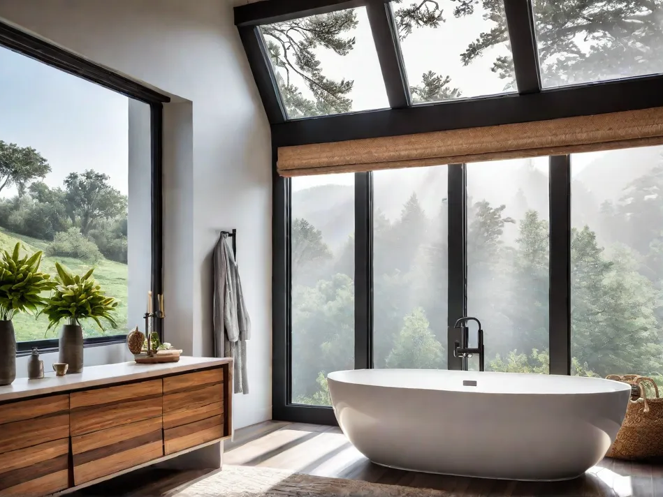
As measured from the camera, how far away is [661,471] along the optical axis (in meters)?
3.59

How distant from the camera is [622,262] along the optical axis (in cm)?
422

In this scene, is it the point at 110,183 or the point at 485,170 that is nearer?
the point at 110,183

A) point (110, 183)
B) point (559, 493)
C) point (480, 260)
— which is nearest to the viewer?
point (559, 493)

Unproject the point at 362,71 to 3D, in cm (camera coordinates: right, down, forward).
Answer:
(22, -128, 477)

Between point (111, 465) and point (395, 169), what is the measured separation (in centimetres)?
285

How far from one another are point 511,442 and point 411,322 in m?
1.56

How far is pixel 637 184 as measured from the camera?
4.22 m

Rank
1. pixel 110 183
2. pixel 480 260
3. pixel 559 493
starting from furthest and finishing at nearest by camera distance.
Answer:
pixel 480 260, pixel 110 183, pixel 559 493

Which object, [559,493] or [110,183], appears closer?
[559,493]

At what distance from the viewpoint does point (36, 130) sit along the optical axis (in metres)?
3.37

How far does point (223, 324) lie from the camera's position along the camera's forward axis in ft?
14.4

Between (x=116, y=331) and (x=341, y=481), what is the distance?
1569 millimetres

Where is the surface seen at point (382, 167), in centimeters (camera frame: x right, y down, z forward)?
(37, -59, 480)

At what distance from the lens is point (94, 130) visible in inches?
148

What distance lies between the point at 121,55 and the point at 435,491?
2897 mm

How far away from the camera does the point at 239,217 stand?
4780mm

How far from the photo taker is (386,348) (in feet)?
15.9

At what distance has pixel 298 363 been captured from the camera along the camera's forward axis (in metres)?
5.10

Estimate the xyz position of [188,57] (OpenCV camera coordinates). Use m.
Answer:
(-0.93, -1.25, 4.32)

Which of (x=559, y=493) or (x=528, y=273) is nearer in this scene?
(x=559, y=493)

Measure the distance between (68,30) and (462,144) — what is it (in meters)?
2.58

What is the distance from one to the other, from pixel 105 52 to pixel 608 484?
11.5 feet
